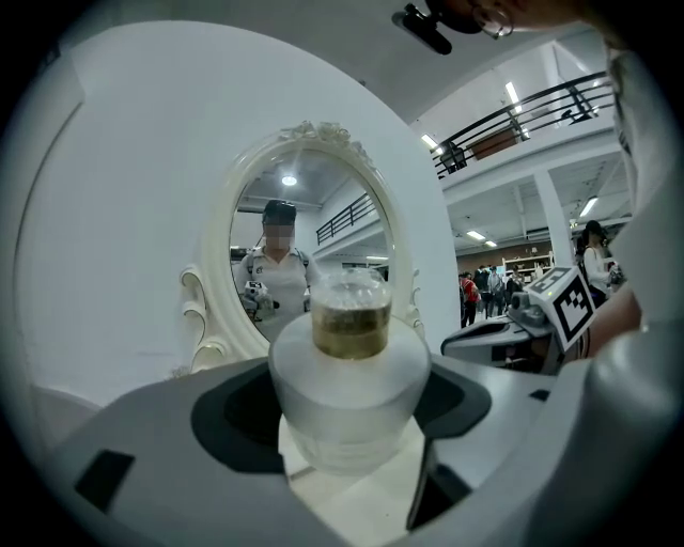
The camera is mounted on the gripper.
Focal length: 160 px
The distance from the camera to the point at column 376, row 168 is 47.8 cm.
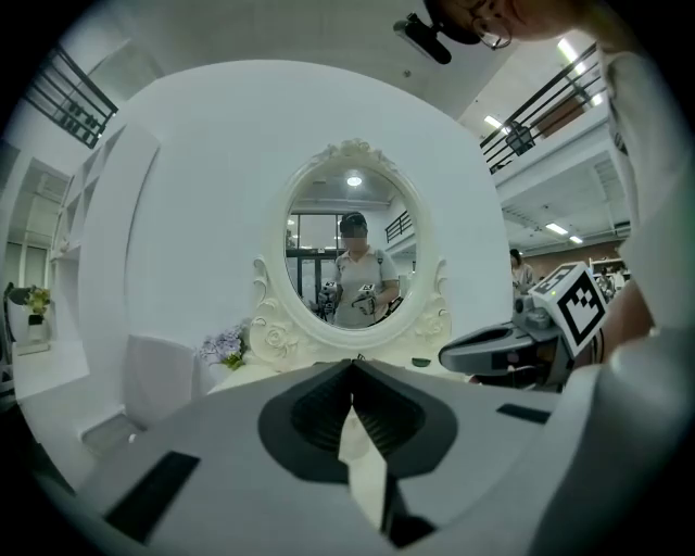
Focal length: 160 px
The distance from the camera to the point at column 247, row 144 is 56.9 cm.
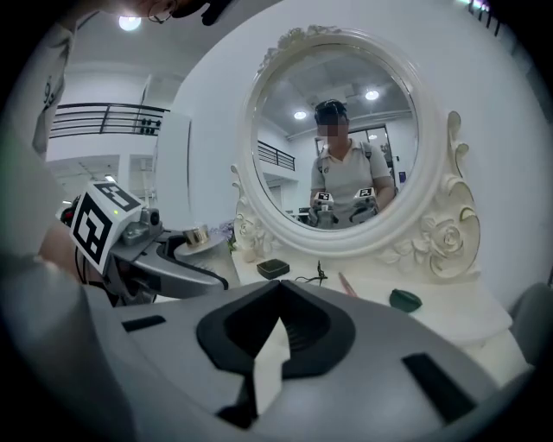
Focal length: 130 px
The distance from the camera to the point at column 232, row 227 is 51.6 cm.
